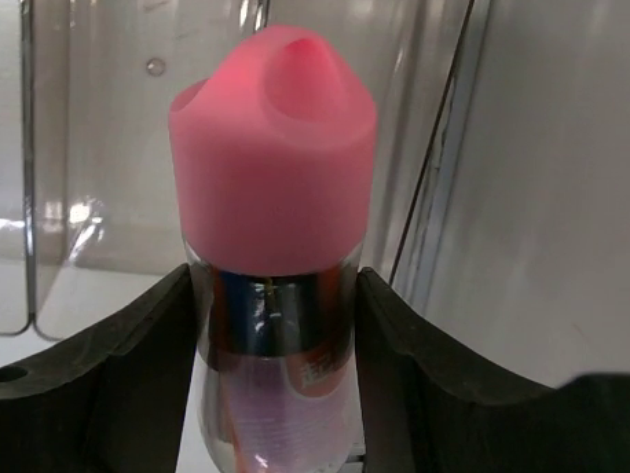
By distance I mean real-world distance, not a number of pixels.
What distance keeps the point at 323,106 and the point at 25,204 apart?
212mm

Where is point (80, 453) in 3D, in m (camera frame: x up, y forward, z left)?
(-0.027, 0.068, 0.030)

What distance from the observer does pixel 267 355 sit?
132mm

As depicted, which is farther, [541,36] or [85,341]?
[541,36]

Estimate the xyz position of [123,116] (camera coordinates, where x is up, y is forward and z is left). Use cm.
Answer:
(5.8, 25.4, 9.2)

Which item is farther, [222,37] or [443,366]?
[222,37]

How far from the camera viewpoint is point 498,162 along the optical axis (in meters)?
0.287

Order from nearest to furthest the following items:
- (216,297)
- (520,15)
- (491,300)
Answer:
1. (216,297)
2. (520,15)
3. (491,300)

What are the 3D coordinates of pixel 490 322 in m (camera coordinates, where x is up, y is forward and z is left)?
(-0.046, 0.296, -0.094)

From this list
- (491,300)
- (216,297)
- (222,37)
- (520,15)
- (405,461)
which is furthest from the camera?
(491,300)

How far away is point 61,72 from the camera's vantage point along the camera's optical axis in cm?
23.9

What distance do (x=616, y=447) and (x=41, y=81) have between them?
26.5cm

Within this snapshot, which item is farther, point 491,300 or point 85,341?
point 491,300

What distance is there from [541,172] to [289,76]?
180mm

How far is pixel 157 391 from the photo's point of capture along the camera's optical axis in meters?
0.103

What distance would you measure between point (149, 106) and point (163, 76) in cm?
1.6

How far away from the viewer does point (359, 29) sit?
255mm

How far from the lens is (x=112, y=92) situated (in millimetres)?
248

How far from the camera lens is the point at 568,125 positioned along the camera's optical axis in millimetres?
233

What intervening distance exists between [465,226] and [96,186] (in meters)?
0.204

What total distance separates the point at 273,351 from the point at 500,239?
0.625ft

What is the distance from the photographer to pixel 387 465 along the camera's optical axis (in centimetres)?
9.2

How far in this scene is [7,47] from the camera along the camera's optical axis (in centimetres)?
23.0
